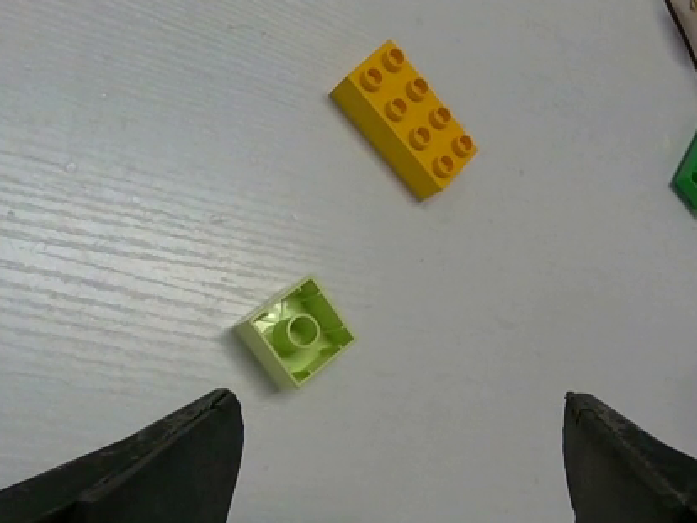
In this shot, the vertical image direction of the pale lime brick @ [295, 332] with respect to the orange brick @ [408, 118] is down.
Since the orange brick @ [408, 118] won't move, the pale lime brick @ [295, 332] must go to the right in the image to meet it.
